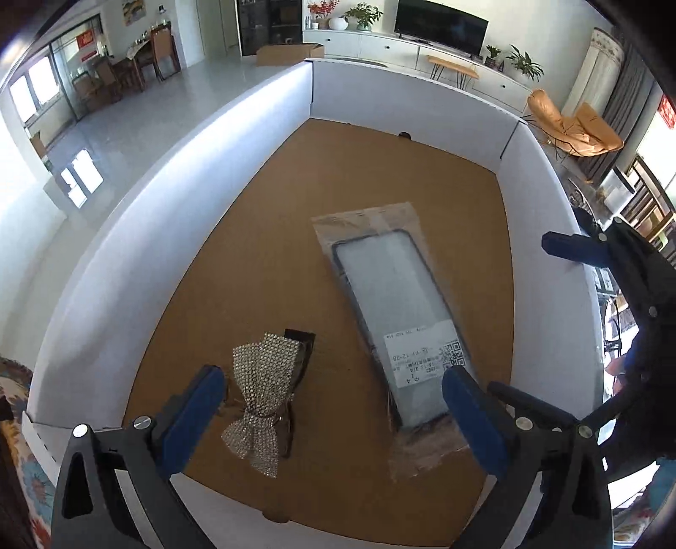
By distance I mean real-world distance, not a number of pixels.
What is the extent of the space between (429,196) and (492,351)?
0.175 metres

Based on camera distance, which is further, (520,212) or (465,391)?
(520,212)

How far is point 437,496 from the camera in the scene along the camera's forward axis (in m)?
0.136

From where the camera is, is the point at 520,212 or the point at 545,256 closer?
the point at 545,256

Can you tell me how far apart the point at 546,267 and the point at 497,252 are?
76 mm

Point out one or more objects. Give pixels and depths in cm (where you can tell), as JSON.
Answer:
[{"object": "cardboard carton", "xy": [287, 52]}, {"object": "clear bag", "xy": [392, 312]}, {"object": "TV cabinet", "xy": [388, 49]}, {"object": "patterned rug", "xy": [16, 443]}, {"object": "orange chair", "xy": [570, 126]}, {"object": "rhinestone bow hair clip", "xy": [262, 388], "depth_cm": 12.4}]

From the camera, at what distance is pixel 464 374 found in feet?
0.312

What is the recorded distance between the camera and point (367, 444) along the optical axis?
0.156 m

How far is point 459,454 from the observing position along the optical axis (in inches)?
5.90

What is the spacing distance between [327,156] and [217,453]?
31.8 cm

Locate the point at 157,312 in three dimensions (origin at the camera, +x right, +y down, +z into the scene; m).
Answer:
(-0.148, 0.016, 0.185)

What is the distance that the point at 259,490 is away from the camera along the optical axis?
0.456 ft

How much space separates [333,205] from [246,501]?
0.267 meters

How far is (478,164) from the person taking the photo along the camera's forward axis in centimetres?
29.3

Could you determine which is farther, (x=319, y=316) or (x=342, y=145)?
(x=342, y=145)

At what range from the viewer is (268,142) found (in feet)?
0.834

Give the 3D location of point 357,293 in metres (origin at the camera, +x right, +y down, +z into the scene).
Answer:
(0.019, 0.000, 0.194)

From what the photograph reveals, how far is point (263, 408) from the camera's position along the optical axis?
121 mm
